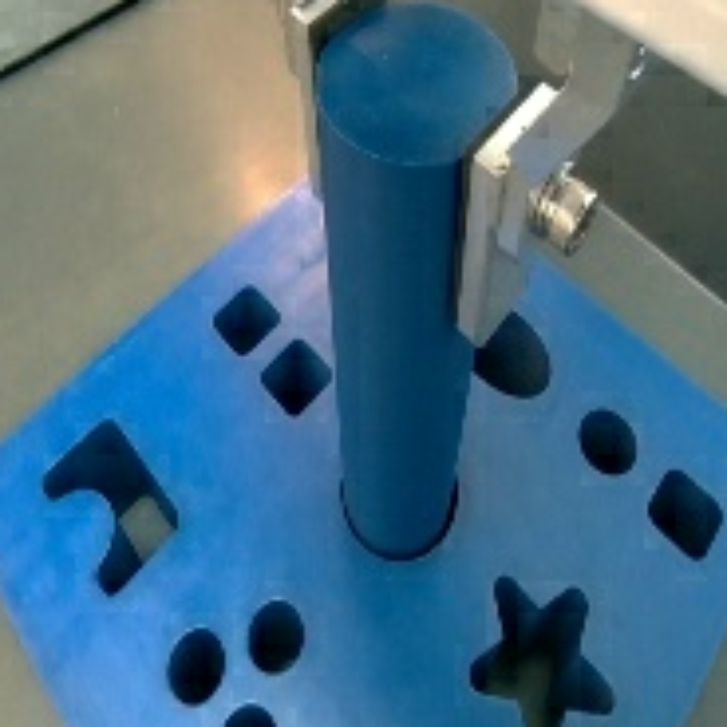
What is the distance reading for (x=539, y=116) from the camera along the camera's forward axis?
10.7 centimetres

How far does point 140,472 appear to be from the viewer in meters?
0.25

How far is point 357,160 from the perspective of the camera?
4.45 inches

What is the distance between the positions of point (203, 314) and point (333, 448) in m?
0.08

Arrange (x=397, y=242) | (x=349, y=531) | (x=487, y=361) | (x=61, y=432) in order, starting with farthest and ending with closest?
(x=487, y=361) → (x=61, y=432) → (x=349, y=531) → (x=397, y=242)

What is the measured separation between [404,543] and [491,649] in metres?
0.04

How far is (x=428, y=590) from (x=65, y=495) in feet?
0.49

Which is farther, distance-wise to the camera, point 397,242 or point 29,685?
point 29,685

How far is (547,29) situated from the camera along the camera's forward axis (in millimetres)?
109

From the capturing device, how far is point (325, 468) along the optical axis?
0.778 ft

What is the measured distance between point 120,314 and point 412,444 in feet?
0.77

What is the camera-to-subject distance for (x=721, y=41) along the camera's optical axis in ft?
0.23

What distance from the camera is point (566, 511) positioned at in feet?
0.74

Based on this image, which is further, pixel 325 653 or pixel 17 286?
pixel 17 286

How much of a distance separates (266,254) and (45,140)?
0.22 metres

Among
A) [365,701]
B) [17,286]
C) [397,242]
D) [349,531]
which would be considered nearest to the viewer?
[397,242]

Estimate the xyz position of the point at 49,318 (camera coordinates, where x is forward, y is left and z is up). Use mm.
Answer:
(344, 174, 19)

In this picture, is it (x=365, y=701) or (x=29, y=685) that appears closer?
(x=365, y=701)

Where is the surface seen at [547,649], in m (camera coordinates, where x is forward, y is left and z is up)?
(0.250, -0.075, -0.088)

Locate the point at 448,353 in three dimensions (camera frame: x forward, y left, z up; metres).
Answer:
(0.145, -0.020, 0.002)

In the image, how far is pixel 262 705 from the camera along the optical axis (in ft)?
0.65

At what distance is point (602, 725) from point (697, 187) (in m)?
0.23

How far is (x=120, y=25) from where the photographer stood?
0.47m
